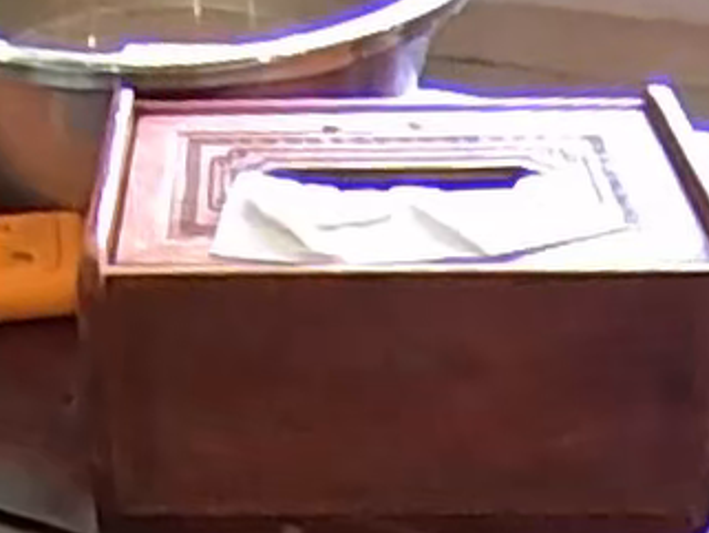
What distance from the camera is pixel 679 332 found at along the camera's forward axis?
484 mm

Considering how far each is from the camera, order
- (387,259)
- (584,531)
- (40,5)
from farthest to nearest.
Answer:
(40,5), (584,531), (387,259)

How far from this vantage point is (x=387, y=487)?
0.514 m

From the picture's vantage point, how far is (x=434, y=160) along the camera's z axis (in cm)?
54.3

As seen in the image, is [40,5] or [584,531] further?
[40,5]

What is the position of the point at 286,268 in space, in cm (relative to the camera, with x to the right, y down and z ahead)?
(-2.2, 0.1, 46.7)

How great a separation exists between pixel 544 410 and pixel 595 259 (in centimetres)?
5.8

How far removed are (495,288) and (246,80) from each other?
0.528ft

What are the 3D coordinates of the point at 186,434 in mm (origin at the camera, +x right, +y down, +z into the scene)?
(-59, 59, 498)

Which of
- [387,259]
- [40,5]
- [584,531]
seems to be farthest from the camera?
[40,5]

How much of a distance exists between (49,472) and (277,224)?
149 millimetres

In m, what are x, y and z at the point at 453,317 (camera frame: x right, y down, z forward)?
(0.033, 0.017, 0.478)

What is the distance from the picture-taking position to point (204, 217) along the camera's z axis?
1.628ft

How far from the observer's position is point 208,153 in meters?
0.537

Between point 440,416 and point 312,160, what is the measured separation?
109 mm

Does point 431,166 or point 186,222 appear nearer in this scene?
point 186,222

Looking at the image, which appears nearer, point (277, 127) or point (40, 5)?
point (277, 127)

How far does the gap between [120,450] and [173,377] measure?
0.116ft

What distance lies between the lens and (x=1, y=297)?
1.980 feet

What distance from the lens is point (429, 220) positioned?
19.26 inches

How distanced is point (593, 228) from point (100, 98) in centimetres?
21.5

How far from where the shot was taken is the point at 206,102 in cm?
56.6

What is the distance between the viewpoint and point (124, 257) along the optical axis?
1.537 ft
